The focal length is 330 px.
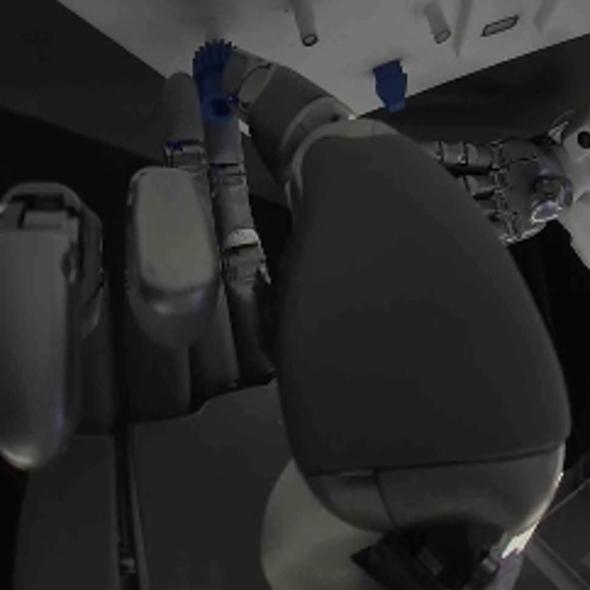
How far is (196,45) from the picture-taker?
0.410 feet

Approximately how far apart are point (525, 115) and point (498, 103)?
0.425ft

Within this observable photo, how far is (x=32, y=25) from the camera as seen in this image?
84 millimetres

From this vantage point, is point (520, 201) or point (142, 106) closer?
point (142, 106)

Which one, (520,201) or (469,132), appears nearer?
(520,201)

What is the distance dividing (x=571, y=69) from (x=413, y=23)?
270 millimetres

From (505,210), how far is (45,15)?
0.36 metres

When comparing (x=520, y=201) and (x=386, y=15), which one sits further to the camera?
(x=520, y=201)

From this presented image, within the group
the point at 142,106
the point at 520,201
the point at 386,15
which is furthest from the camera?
the point at 520,201

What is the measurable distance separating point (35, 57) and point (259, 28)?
0.349 ft

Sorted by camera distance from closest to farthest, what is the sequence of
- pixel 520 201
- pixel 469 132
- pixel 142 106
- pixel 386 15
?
1. pixel 386 15
2. pixel 142 106
3. pixel 520 201
4. pixel 469 132

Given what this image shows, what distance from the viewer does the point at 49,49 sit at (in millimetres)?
99

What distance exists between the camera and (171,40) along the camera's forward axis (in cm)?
11.7

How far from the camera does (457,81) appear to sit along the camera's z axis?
9.21 inches

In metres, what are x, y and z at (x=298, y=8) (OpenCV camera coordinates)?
(0.002, -0.096, 0.114)

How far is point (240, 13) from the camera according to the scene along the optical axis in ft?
0.38

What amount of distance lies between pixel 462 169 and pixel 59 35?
1.034ft

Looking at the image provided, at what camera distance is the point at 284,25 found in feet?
0.42

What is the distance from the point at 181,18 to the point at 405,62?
0.489 ft

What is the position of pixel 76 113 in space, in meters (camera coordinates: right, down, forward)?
(-0.127, -0.076, 0.149)

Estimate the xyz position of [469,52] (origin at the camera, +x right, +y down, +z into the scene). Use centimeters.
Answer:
(11.8, -12.2, 17.1)

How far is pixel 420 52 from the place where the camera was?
17.7 centimetres

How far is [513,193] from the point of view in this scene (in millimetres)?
273
